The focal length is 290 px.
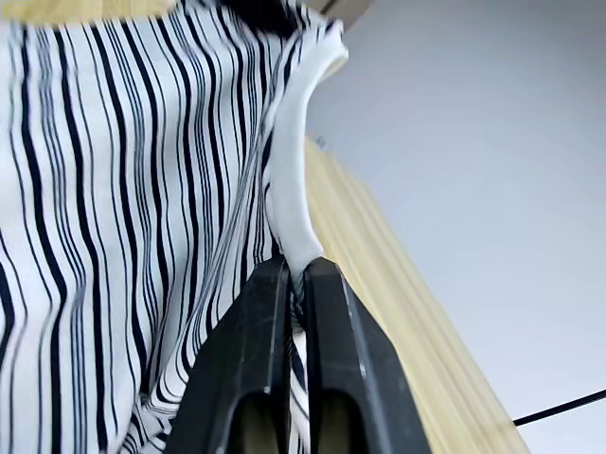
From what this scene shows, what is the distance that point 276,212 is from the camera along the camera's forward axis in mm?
91

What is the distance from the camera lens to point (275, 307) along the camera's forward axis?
2.63 inches

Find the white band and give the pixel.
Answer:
(299, 190)

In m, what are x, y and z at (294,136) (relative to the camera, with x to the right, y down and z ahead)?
(-0.002, -0.035, 0.094)

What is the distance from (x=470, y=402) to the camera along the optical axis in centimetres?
54.6

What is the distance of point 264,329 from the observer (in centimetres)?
6.2

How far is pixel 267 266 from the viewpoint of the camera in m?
0.079

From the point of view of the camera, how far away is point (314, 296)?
0.223 feet

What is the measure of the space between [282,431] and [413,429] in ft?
0.085

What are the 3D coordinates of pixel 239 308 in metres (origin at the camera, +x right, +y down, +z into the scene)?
(-0.014, 0.015, 0.066)

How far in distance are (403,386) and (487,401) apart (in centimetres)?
76.4

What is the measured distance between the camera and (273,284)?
0.073 m

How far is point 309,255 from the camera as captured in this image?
86 millimetres
